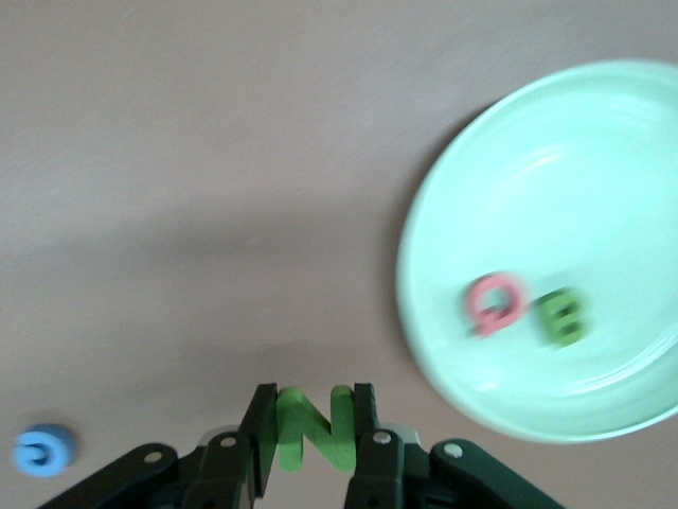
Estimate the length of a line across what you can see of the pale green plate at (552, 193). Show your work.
Actual span ≈ 19.3 cm
Opposite edges: (537, 81), (537, 439)
Apparent span = 439 − 81 = 358 px
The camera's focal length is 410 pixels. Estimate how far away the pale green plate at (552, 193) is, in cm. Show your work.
Depth = focal length × actual span ÷ apparent span = 410 × 19.3 ÷ 358 = 22.1 cm
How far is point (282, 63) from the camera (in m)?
0.21
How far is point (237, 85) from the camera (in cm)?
21.5
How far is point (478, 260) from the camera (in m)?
0.23
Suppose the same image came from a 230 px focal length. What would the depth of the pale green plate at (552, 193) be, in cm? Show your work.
Depth = focal length × actual span ÷ apparent span = 230 × 19.3 ÷ 358 = 12.4 cm
